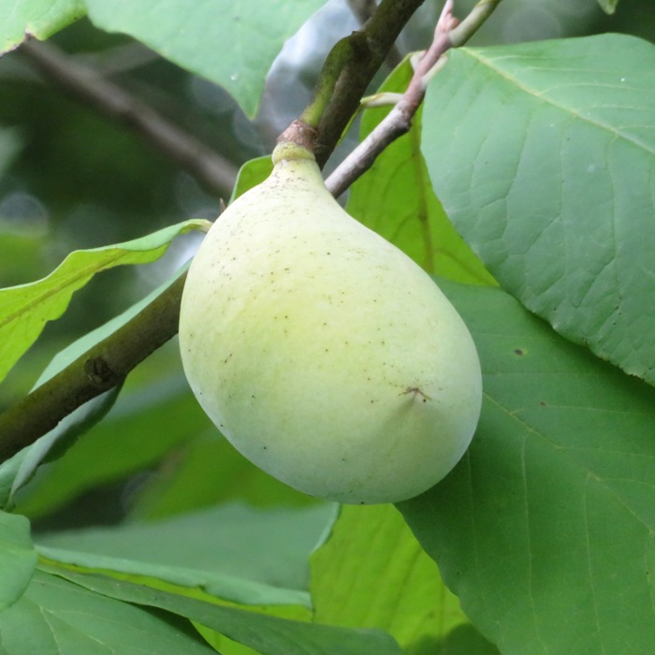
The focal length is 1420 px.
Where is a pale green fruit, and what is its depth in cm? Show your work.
Pixel: (326, 346)
Edge pixels: (227, 209), (427, 487)
Apparent size = √((427 − 227)² + (487 − 209)²) = 342 px
Real size ≈ 6.9 cm
Depth = focal length × real size / apparent size = 1420 × 6.9 / 342 = 28.6 cm
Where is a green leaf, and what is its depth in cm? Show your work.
Pixel: (247, 622)
Edge pixels: (59, 572), (401, 653)
Apparent size = √((401 − 59)² + (653 − 572)²) = 351 px
Real size ≈ 8.1 cm
Depth = focal length × real size / apparent size = 1420 × 8.1 / 351 = 32.8 cm
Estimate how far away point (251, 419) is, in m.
0.288
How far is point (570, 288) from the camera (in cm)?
32.0
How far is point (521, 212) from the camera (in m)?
0.324
